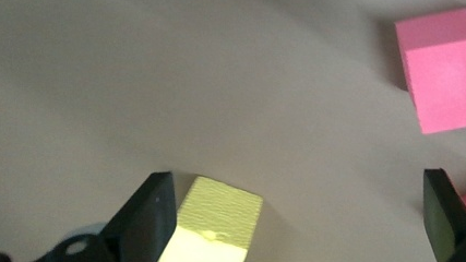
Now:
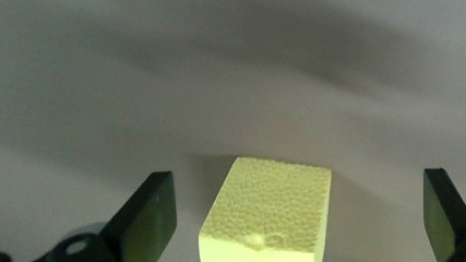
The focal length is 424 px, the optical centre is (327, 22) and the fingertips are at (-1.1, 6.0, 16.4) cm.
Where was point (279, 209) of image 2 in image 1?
[226, 217]
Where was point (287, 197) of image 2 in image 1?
[232, 210]
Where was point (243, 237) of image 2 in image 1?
[202, 231]
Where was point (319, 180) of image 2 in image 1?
[254, 203]
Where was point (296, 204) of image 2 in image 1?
[237, 217]
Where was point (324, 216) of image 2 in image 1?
[254, 228]
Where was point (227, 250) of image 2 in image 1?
[190, 237]
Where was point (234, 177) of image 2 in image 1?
[196, 190]
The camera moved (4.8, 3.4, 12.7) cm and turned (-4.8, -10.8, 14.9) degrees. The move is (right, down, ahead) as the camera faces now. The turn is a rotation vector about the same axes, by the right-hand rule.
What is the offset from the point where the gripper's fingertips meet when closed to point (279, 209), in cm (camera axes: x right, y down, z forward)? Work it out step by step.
In image 1: (226, 217)
Lens distortion: small
With the camera's turn undone = (226, 217) rotated by (4.8, 10.8, -14.9) degrees = (355, 181)
Disparity in x = 355 - 279 = 76 px
Pixels from centre = 355 - 327 = 28 px
Depth = (focal length * move right - pixels from centre * move ahead) / disparity = (424 * 4.8 - 28 * 12.7) / 76 = (2035.2 - 355.6) / 76 = 1679.6 / 76 = 22.1 cm
Right of the camera = (x - centre x) * depth / focal length = (279 - 327) * 22.1 / 424 = -2.5 cm
Down from the camera = (y - centre y) * depth / focal length = (209 - 22) * 22.1 / 424 = 9.7 cm
From the fingertips = (right, down, depth) - fingertips = (-2.5, 9.7, 22.1) - (-1.1, 6.0, 16.4) = (-1.4, 3.7, 5.7) cm
If I closed now, would that point be between the fingertips? no
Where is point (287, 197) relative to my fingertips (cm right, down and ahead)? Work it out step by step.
In image 1: (232, 210)
Lens distortion: small
With the camera's turn undone = (232, 210) rotated by (4.8, 10.8, -14.9) degrees = (359, 174)
Disparity in x = 359 - 287 = 72 px
Pixels from centre = 359 - 327 = 32 px
Depth = (focal length * move right - pixels from centre * move ahead) / disparity = (424 * 4.8 - 32 * 12.7) / 72 = (2035.2 - 406.4) / 72 = 1628.8 / 72 = 22.6 cm
Right of the camera = (x - centre x) * depth / focal length = (287 - 327) * 22.6 / 424 = -2.1 cm
Down from the camera = (y - centre y) * depth / focal length = (197 - 22) * 22.6 / 424 = 9.3 cm
From the fingertips = (right, down, depth) - fingertips = (-2.1, 9.3, 22.6) - (-1.1, 6.0, 16.4) = (-1.0, 3.3, 6.2) cm
If I closed now, would that point be between the fingertips? no
